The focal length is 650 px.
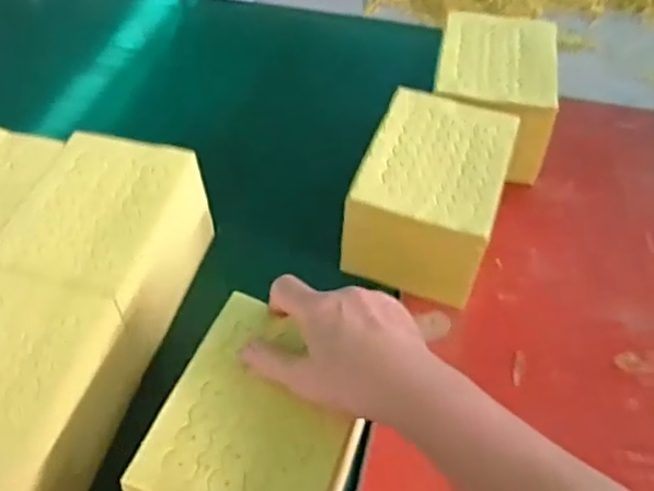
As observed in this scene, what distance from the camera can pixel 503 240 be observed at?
2.198ft

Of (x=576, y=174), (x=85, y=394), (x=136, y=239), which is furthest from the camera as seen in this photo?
(x=576, y=174)

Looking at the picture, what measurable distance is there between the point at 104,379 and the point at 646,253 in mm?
525

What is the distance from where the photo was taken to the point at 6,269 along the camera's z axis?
49.3 cm

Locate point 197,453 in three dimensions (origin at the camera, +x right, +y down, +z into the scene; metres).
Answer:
(-0.080, 0.128, 0.401)

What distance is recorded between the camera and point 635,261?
0.660 metres

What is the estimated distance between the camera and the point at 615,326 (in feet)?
1.984

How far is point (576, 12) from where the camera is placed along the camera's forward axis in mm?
2452

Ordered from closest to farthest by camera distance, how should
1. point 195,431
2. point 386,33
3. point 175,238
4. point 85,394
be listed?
point 195,431 → point 85,394 → point 175,238 → point 386,33

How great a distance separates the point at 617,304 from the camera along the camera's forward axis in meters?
0.626

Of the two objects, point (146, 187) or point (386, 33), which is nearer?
point (146, 187)

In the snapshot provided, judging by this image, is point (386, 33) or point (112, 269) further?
point (386, 33)

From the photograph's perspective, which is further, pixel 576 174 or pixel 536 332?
pixel 576 174

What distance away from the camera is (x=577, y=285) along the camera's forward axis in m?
0.638

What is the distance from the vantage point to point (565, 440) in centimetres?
53.9

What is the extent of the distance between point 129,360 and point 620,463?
15.79 inches

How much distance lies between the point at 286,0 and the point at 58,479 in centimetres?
247.4

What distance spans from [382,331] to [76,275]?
0.788ft

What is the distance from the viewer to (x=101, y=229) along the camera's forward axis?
519 mm

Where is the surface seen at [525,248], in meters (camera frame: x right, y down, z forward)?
(0.199, 0.003, 0.666)

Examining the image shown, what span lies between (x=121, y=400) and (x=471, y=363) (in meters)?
0.299

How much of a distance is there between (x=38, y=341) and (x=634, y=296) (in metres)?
0.527

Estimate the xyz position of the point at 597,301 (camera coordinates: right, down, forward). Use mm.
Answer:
(254, 53, 626)
